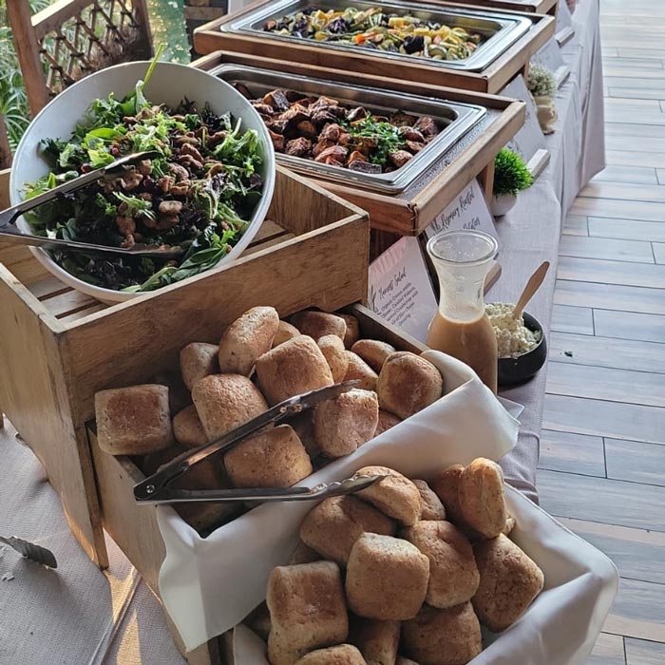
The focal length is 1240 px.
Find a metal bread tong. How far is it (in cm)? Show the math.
Pixel: (229, 442)
Edges: (134, 495), (358, 385)
Span in the image = sqrt((358 - 134)^2 + (495 - 385)^2) = 250 px
Real span: about 24.6 cm
Depth = focal length * real span / span in the image = 1240 * 24.6 / 250 = 122.0 cm
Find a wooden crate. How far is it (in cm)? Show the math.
Pixel: (127, 474)
Edges: (107, 531), (352, 294)
Span in the image = sqrt((352 - 107)^2 + (531 - 294)^2) = 341 px
Real span: about 37.2 cm
Depth = focal length * real span / span in the image = 1240 * 37.2 / 341 = 135.3 cm
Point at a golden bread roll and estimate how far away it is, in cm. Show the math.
Pixel: (504, 582)
Edges: (503, 630), (505, 536)
Span in the image = sqrt((505 - 503)^2 + (630 - 536)^2) = 94 px
Real span: about 9.2 cm
Depth = focal length * real span / span in the image = 1240 * 9.2 / 94 = 121.4 cm
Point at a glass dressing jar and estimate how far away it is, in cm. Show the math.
Pixel: (464, 300)
Edges: (456, 232), (494, 391)
Span in the image = sqrt((494 - 456)^2 + (391 - 232)^2) = 163 px
Real span: about 20.4 cm
Depth = focal length * real span / span in the image = 1240 * 20.4 / 163 = 155.2 cm
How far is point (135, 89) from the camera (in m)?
1.66
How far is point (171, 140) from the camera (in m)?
1.59
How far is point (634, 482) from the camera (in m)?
2.51
